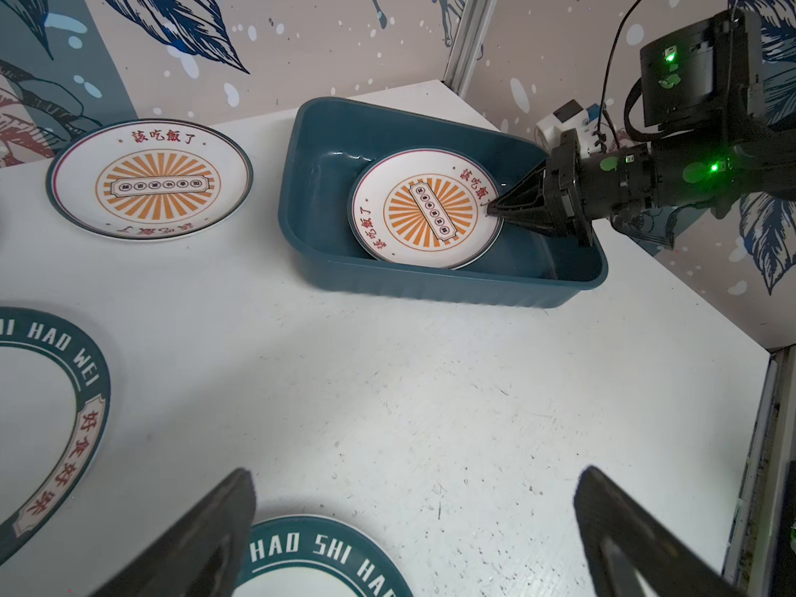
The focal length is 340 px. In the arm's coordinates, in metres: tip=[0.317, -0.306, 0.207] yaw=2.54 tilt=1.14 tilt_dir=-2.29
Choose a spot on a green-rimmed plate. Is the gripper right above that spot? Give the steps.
Green-rimmed plate: at (319, 558)
Spot straight below the gripper: (347, 536)
Error right in the image ≈ -0.017 m
Error up in the image ≈ -0.010 m
Image right, in the arm's axes = (cos(yaw), sin(yaw)) = (cos(2.54), sin(2.54)) = (-0.824, 0.566)
Image up, in the arm's axes = (-sin(yaw), cos(yaw)) = (-0.566, -0.824)
Move = error right * image right + error up * image up = -0.017 * (-0.824, 0.566) + (-0.010) * (-0.566, -0.824) = (0.020, -0.001) m
Goal = tip + move = (0.317, -0.306) + (0.020, -0.001) = (0.337, -0.307) m
Length of the move = sqrt(0.020^2 + (-0.001)^2) = 0.02002 m
Lined up (within 0.02 m)? 0.02002 >= 0.02, so no
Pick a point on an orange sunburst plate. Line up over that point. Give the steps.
Orange sunburst plate: at (424, 212)
Spot straight below the gripper: (347, 536)
Error right in the image ≈ 0.056 m
Error up in the image ≈ 0.302 m
Image right, in the arm's axes = (cos(yaw), sin(yaw)) = (cos(2.54), sin(2.54)) = (-0.824, 0.566)
Image up, in the arm's axes = (-sin(yaw), cos(yaw)) = (-0.566, -0.824)
Move = error right * image right + error up * image up = 0.056 * (-0.824, 0.566) + 0.302 * (-0.566, -0.824) = (-0.217, -0.217) m
Goal = tip + move = (0.317, -0.306) + (-0.217, -0.217) = (0.100, -0.523) m
Length of the move = sqrt((-0.217)^2 + (-0.217)^2) = 0.307 m
Lined up to begin with (within 0.02 m)? 0.307 >= 0.02, so no
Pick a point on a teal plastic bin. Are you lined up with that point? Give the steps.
Teal plastic bin: at (332, 155)
Spot straight below the gripper: (347, 536)
Error right in the image ≈ -0.065 m
Error up in the image ≈ 0.392 m
Image right, in the arm's axes = (cos(yaw), sin(yaw)) = (cos(2.54), sin(2.54)) = (-0.824, 0.566)
Image up, in the arm's axes = (-sin(yaw), cos(yaw)) = (-0.566, -0.824)
Move = error right * image right + error up * image up = -0.065 * (-0.824, 0.566) + 0.392 * (-0.566, -0.824) = (-0.168, -0.360) m
Goal = tip + move = (0.317, -0.306) + (-0.168, -0.360) = (0.149, -0.666) m
Length of the move = sqrt((-0.168)^2 + (-0.360)^2) = 0.397 m
Lined up (within 0.02 m)? 0.397 >= 0.02, so no
